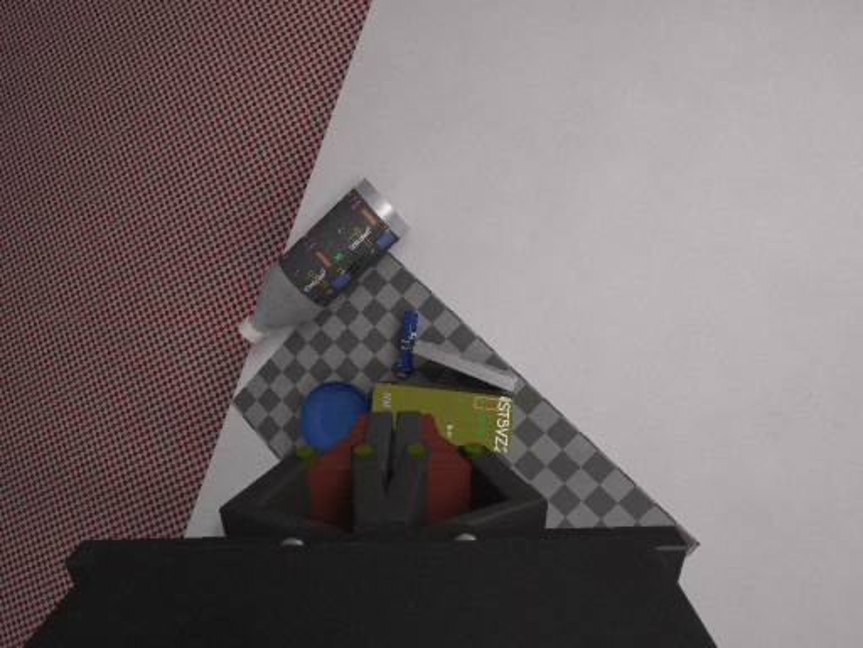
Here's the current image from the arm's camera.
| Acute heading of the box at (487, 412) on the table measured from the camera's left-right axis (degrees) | 5 |
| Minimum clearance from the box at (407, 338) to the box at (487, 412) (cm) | 0.6 |
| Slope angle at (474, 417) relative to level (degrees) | 0 |
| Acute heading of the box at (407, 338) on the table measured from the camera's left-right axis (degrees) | 83 |
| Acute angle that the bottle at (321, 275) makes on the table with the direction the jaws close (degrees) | 39 |
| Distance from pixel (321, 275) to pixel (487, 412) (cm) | 20.9 |
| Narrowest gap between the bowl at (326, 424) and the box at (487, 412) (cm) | 0.5 |
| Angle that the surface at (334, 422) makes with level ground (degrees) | 0 |
